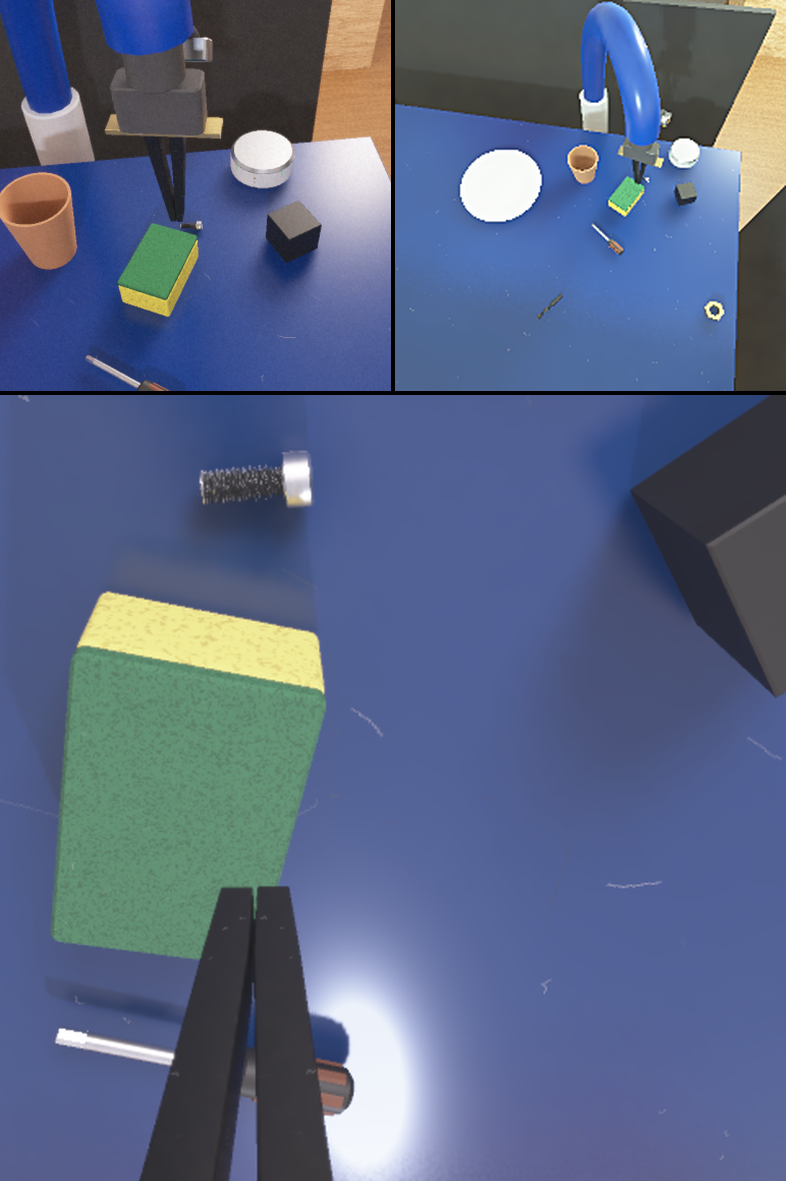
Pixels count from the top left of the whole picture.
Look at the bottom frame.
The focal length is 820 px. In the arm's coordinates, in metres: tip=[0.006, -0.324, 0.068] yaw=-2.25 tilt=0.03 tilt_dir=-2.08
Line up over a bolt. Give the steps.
Bolt: at (262, 482)
Where the gripper would land: (258, 769)
Gap right in the image ≈ 0.003 m
Gap up in the image ≈ 0.060 m
Image right, in the arm's axes = (cos(yaw), sin(yaw)) = (cos(-2.25), sin(-2.25)) = (-0.628, -0.778)
Image up, in the arm's axes = (-sin(yaw), cos(yaw)) = (0.778, -0.628)
Move = gap right · image right + gap up · image up = 0.003 · (-0.628, -0.778) + 0.060 · (0.778, -0.628) = (0.045, -0.040) m
Target = tip + move = (0.006, -0.324) + (0.045, -0.040) = (0.051, -0.364) m
Distance to move = √(0.045² + (-0.040)²) = 0.060 m
Lined up to begin with (within 0.02 m)? 0.060 ≥ 0.02, so no
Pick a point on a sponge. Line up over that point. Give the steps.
Sponge: at (177, 770)
Where the gripper would land: (258, 769)
Gap right in the image ≈ -0.020 m
Gap up in the image ≈ 0.001 m
Image right, in the arm's axes = (cos(yaw), sin(yaw)) = (cos(-2.25), sin(-2.25)) = (-0.628, -0.778)
Image up, in the arm's axes = (-sin(yaw), cos(yaw)) = (0.778, -0.628)
Move = gap right · image right + gap up · image up = -0.020 · (-0.628, -0.778) + 0.001 · (0.778, -0.628) = (0.013, 0.015) m
Target = tip + move = (0.006, -0.324) + (0.013, 0.015) = (0.019, -0.309) m
Distance to move = √(0.013² + 0.015²) = 0.01985 m
Lined up to begin with (within 0.02 m)? 0.01985 < 0.02, so yes
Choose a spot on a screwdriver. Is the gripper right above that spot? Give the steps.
Screwdriver: at (327, 1070)
Where the gripper would land: (258, 769)
Gap right in the image ≈ 0.019 m
Gap up in the image ≈ -0.158 m
Image right, in the arm's axes = (cos(yaw), sin(yaw)) = (cos(-2.25), sin(-2.25)) = (-0.628, -0.778)
Image up, in the arm's axes = (-sin(yaw), cos(yaw)) = (0.778, -0.628)
Move = gap right · image right + gap up · image up = 0.019 · (-0.628, -0.778) + (-0.158) · (0.778, -0.628) = (-0.135, 0.084) m
Target = tip + move = (0.006, -0.324) + (-0.135, 0.084) = (-0.129, -0.240) m
Distance to move = √((-0.135)² + 0.084²) = 0.159 m
Lined up (within 0.02 m)? 0.159 ≥ 0.02, so no
